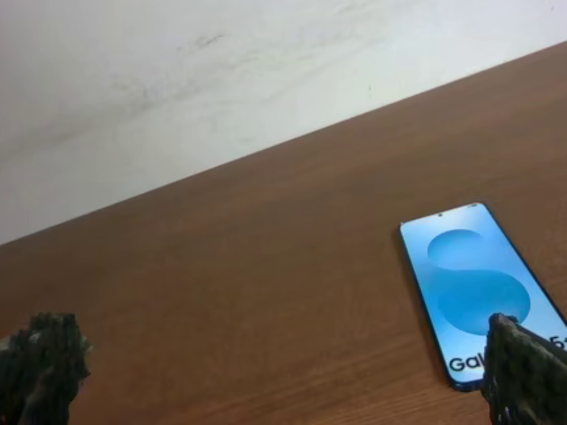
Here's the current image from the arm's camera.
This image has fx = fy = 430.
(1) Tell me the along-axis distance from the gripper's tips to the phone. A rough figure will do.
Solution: About 17 cm
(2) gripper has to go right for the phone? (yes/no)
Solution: Yes
